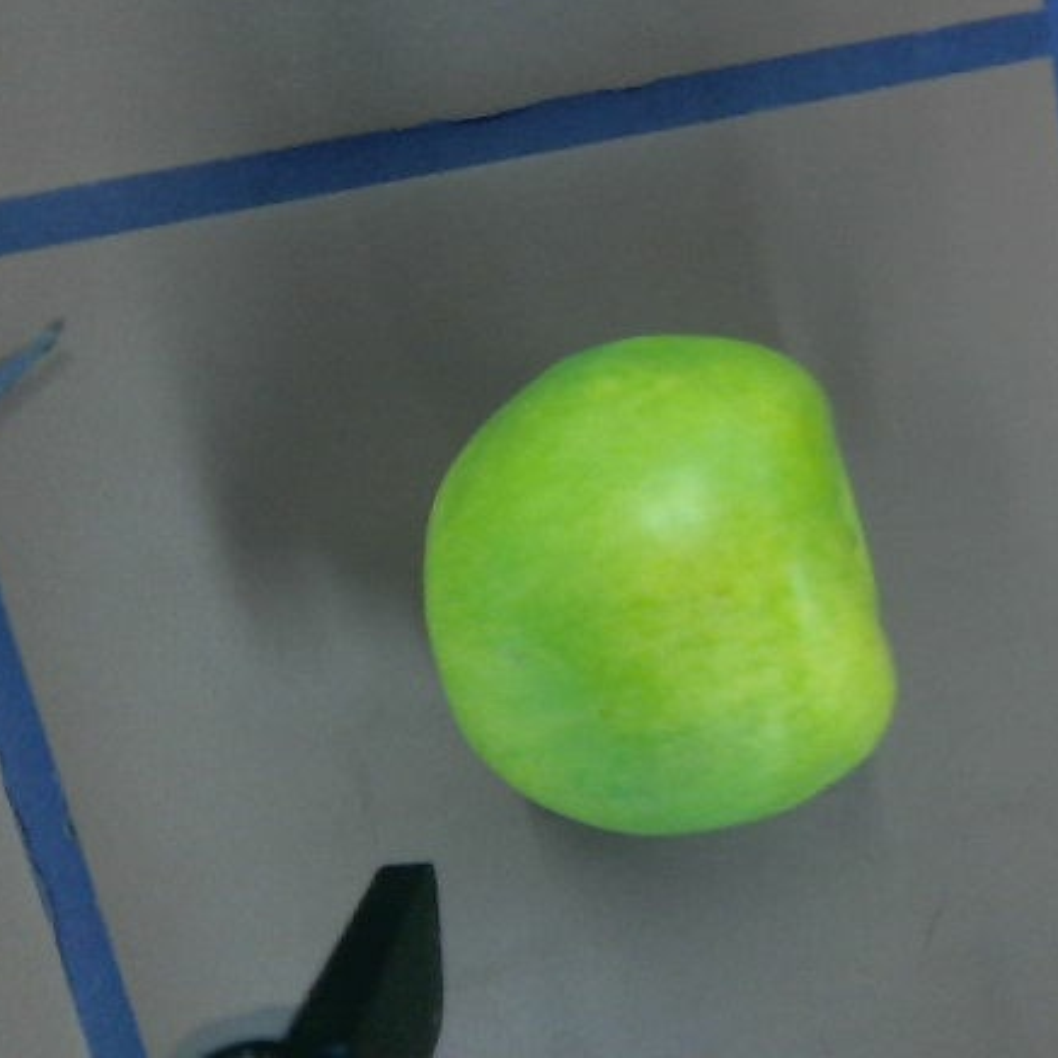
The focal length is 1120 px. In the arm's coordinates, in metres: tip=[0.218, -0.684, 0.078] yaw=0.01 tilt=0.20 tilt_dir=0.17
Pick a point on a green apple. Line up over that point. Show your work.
Green apple: pixel (662, 652)
Spot straight below the gripper: (726, 807)
Gap right in the image ≈ -0.011 m
Gap up in the image ≈ 0.029 m
Image right, in the arm's axes = (cos(yaw), sin(yaw)) = (cos(0.01), sin(0.01)) = (1.000, 0.010)
Image up, in the arm's axes = (-sin(yaw), cos(yaw)) = (-0.010, 1.000)
Move = gap right × image right + gap up × image up = -0.011 × (1.000, 0.010) + 0.029 × (-0.010, 1.000) = (-0.011, 0.029) m
Goal = tip + move = (0.218, -0.684) + (-0.011, 0.029) = (0.207, -0.655) m
Length of the move = √((-0.011)² + 0.029²) = 0.031 m
Lined up to begin with (within 0.02 m)? 0.031 ≥ 0.02, so no
